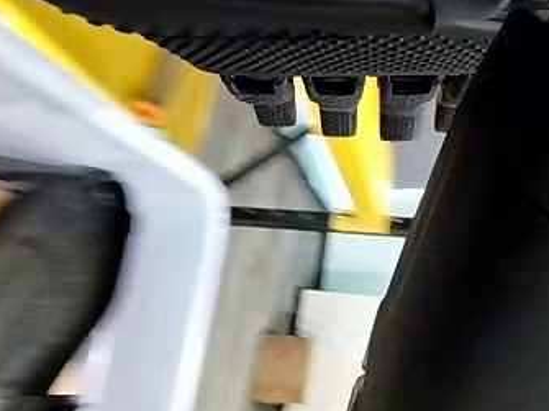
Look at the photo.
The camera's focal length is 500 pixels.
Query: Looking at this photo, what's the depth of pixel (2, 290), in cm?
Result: The depth is 34.3 centimetres.
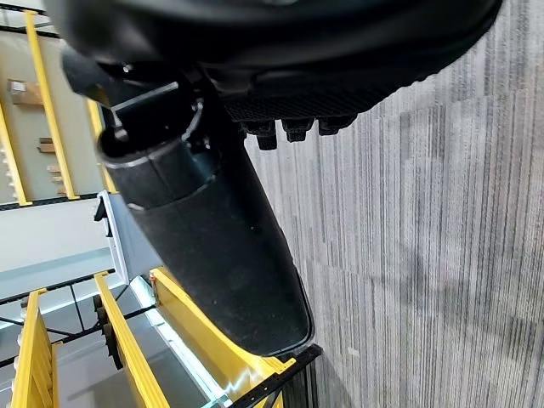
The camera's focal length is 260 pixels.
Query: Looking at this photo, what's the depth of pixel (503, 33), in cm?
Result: The depth is 45.5 centimetres.
